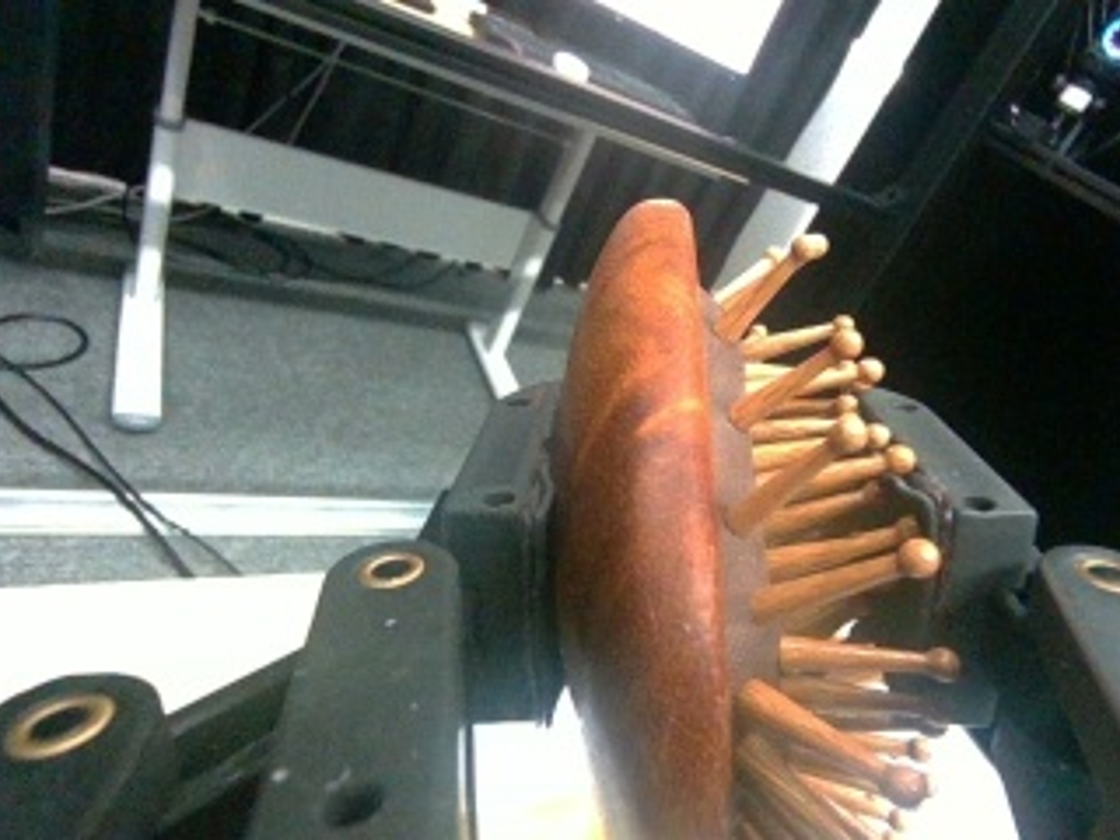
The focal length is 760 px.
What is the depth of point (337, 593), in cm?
6.9
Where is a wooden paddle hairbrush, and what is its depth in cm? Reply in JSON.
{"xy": [708, 680], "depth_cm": 6.6}
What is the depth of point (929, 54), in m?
1.24
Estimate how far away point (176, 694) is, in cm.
34.6
